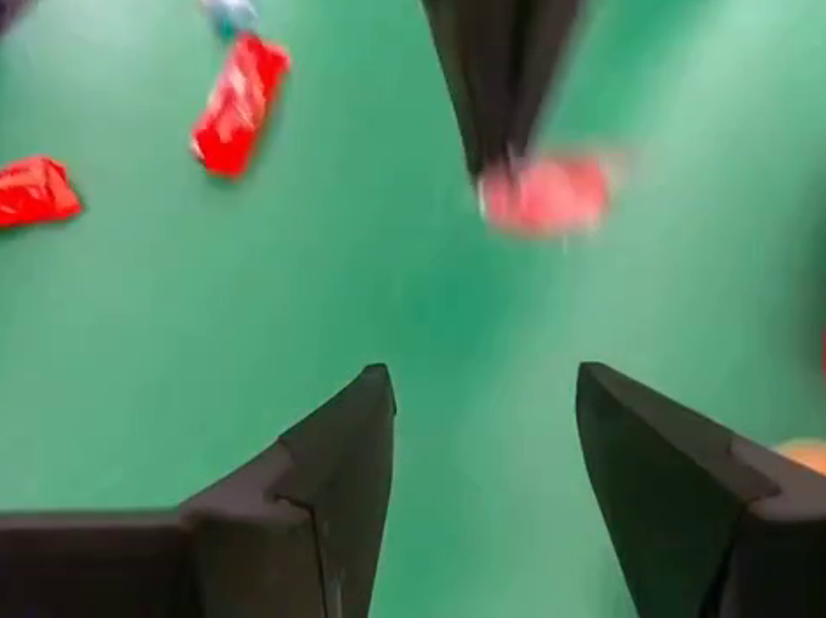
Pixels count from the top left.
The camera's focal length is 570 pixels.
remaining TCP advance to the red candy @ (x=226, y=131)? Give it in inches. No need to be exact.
9 inches
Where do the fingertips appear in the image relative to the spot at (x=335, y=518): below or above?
above
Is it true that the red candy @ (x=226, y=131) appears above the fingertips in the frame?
yes
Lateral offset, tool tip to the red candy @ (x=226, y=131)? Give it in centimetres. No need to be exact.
12 centimetres to the left
